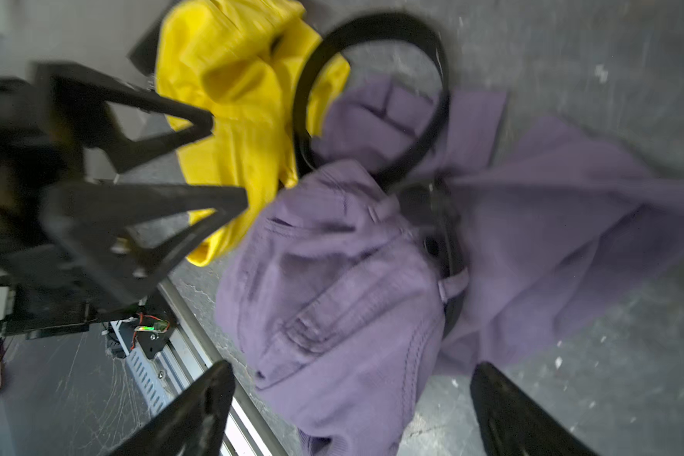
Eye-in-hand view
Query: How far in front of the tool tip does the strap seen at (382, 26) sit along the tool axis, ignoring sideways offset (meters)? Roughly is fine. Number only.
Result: 0.35
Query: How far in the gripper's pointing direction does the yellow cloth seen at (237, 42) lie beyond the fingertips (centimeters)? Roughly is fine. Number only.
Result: 31
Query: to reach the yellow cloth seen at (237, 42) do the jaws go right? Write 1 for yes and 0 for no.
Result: 0
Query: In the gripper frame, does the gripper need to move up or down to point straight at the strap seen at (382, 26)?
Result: up
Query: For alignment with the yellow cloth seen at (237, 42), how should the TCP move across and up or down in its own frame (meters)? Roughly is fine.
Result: 0.15 to the left, then 0.13 up
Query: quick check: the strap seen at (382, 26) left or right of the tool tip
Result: right
